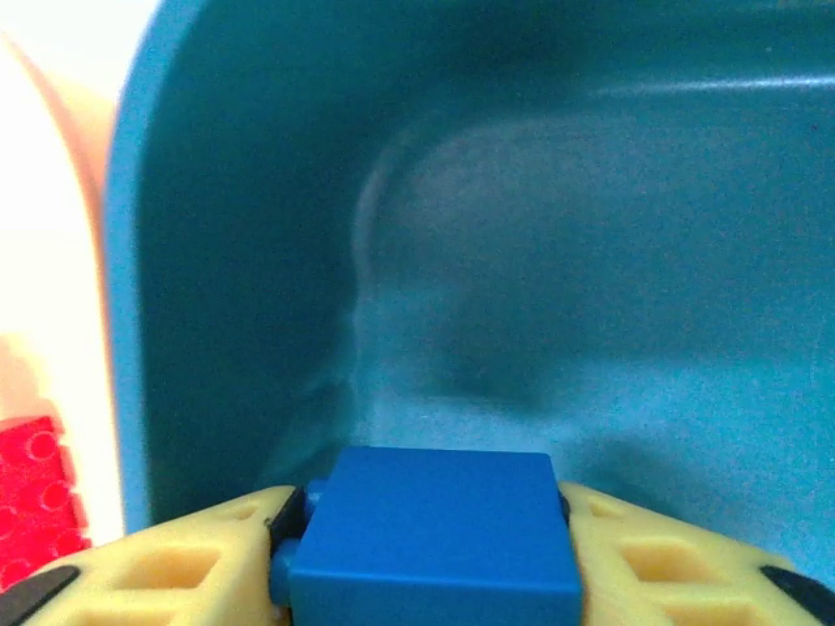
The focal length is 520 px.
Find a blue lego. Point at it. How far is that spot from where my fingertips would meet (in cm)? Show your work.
Where the fingertips would meet: at (421, 512), depth ≈ 9.3 cm
Blue lego: at (422, 537), depth ≈ 7.1 cm
Forward = object depth - fingertip depth = 7.1 - 9.3 = -2.2 cm
Right of the fingertips ≈ 0.0 cm
Down from the fingertips ≈ -0.5 cm
Straight-line distance = sqrt(forward^2 + right^2 + down^2) = sqrt((-2.2)^2 + 0.0^2 + (-0.5)^2) = 2.3 cm
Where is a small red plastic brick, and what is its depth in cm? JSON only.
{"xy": [42, 518], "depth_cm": 15.5}
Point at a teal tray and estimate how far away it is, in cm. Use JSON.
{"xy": [500, 224], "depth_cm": 11.8}
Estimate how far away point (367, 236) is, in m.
0.124
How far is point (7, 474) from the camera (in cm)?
14.9
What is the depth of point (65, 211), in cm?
15.1
